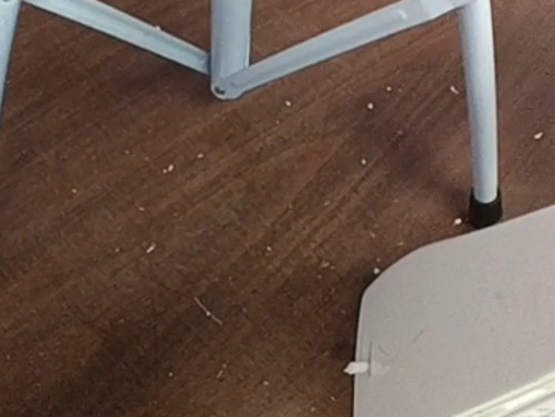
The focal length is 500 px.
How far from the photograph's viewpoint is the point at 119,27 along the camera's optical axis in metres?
0.20

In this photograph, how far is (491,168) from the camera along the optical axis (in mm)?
239

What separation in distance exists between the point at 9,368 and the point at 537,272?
0.23 meters

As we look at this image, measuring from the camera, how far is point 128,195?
265mm

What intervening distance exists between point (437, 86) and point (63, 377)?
0.29 meters

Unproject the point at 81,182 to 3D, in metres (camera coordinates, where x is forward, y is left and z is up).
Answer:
(0.265, 0.108, 0.014)

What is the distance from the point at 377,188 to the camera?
284 mm

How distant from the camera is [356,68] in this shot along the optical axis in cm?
32.6

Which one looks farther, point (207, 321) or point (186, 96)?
point (186, 96)

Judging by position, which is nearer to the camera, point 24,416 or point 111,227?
point 24,416

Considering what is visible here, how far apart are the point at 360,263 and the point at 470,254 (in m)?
0.11

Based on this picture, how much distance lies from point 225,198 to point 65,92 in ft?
0.41

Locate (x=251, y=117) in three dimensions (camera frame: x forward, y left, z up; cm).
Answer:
(29.7, 1.6, 5.4)

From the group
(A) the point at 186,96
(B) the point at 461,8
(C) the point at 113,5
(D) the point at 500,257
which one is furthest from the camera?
(C) the point at 113,5

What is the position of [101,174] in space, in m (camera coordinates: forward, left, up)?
(0.269, 0.098, 0.019)

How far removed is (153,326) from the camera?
235 millimetres

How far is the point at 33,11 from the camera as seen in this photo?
323mm

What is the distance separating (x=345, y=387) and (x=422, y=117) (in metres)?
0.17

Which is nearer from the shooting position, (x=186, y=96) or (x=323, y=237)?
(x=323, y=237)

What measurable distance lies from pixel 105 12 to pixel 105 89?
11.4 cm

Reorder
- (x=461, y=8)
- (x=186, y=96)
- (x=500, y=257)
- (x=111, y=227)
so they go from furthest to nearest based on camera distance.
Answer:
(x=186, y=96), (x=111, y=227), (x=461, y=8), (x=500, y=257)

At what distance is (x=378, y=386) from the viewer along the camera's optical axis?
20.3cm

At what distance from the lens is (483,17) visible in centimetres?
17.0
